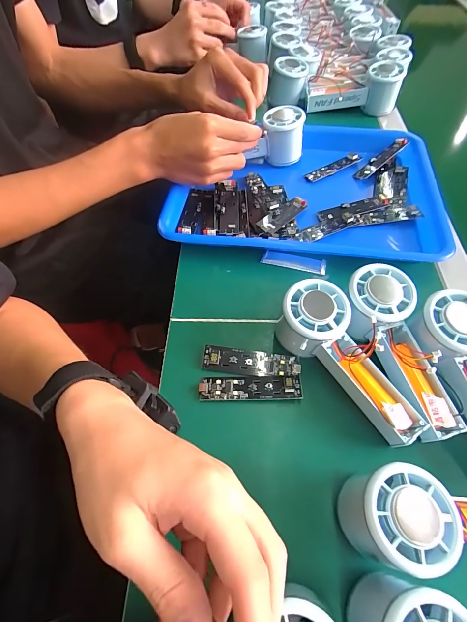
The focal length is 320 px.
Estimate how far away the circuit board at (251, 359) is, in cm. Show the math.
Edge pixels: (202, 358), (301, 370)
Physical size ≈ 9.4 cm
Size in the image = √((301 − 202)² + (370 − 358)²) = 100 px
Depth = focal length × physical size ÷ size in the image = 320 × 9.4 ÷ 100 = 30.1 cm
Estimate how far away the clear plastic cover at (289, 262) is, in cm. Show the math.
Edge pixels: (262, 256), (326, 268)
Physical size ≈ 7.6 cm
Size in the image = √((326 − 262)² + (268 − 256)²) = 65 px
Depth = focal length × physical size ÷ size in the image = 320 × 7.6 ÷ 65 = 37.4 cm
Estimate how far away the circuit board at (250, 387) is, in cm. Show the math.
Edge pixels: (197, 389), (301, 387)
Physical size ≈ 9.5 cm
Size in the image = √((301 − 197)² + (389 − 387)²) = 104 px
Depth = focal length × physical size ÷ size in the image = 320 × 9.5 ÷ 104 = 29.2 cm
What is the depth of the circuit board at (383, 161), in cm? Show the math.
Edge pixels: (356, 179), (407, 139)
Physical size ≈ 9.3 cm
Size in the image = √((407 − 356)² + (179 − 139)²) = 65 px
Depth = focal length × physical size ÷ size in the image = 320 × 9.3 ÷ 65 = 45.8 cm
